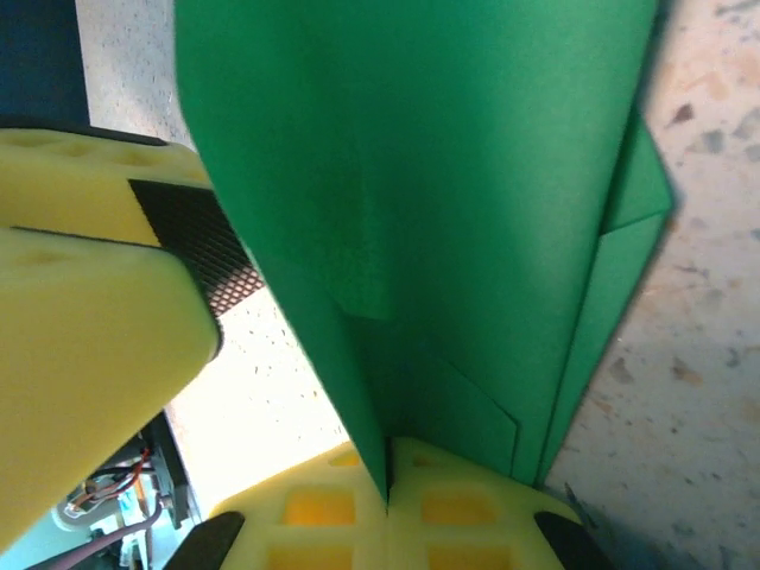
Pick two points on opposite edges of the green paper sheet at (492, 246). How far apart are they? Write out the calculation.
Physical size ≈ 5.4 cm
Edges: (247, 246), (652, 246)
Size in pixels = 652 - 247 = 405 px
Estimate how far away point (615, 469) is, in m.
0.060
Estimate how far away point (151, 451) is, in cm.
39.6
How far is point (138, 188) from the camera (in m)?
0.078
